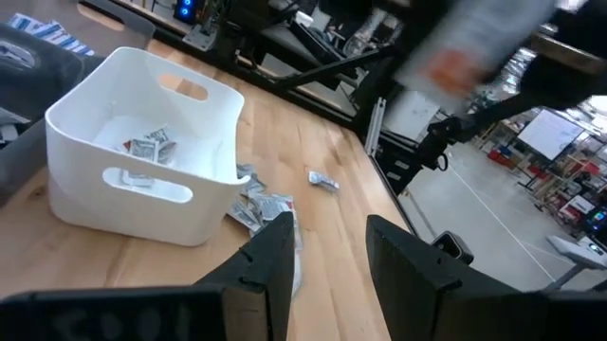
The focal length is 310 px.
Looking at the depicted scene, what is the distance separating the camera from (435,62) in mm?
160

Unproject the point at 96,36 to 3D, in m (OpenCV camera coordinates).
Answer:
(-0.284, -0.187, 0.412)

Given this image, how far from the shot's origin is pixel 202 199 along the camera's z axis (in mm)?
228

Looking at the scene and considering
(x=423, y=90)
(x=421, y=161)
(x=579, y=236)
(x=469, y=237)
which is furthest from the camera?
(x=579, y=236)

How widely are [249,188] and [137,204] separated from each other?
15.7cm

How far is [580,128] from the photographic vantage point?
3.963 metres

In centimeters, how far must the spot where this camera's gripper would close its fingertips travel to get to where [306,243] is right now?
24.5

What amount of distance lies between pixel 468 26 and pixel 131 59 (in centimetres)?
32.4

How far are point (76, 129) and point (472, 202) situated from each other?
4.188m

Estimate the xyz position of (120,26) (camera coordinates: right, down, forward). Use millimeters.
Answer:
(-260, -206, 426)

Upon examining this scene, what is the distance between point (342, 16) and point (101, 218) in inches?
8.94

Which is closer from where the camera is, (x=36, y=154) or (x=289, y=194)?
(x=36, y=154)

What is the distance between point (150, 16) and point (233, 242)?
0.605 meters

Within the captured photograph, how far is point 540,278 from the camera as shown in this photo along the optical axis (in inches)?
113.97

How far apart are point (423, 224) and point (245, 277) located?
2761 mm

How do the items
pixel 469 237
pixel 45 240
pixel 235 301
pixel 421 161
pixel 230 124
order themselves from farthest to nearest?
pixel 469 237 → pixel 421 161 → pixel 230 124 → pixel 45 240 → pixel 235 301

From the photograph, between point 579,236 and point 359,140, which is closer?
point 359,140

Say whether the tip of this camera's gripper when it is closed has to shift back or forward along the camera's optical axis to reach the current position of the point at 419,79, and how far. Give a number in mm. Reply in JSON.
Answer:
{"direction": "forward", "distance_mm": 58}

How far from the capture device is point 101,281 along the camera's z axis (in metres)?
0.208

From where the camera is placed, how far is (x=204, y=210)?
9.31 inches

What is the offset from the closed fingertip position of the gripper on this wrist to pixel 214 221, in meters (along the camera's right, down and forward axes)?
(-0.085, 0.020, 0.143)

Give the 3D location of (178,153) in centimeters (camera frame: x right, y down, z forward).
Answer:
(-14.6, -2.3, 35.2)

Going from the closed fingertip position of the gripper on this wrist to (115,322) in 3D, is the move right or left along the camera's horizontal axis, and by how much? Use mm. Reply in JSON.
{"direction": "left", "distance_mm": 33}

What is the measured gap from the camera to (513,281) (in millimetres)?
2586

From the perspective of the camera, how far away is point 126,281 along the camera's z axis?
216 mm

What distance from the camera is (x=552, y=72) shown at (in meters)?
0.196

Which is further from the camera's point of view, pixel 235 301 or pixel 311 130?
pixel 311 130
